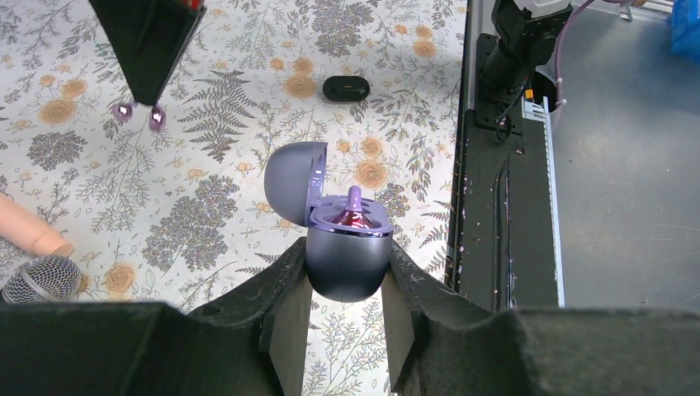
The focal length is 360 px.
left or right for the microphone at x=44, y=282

Left.

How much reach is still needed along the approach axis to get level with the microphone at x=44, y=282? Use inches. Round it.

3 in.

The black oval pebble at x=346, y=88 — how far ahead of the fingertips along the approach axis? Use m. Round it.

0.36 m.

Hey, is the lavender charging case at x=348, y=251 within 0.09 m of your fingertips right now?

Yes.

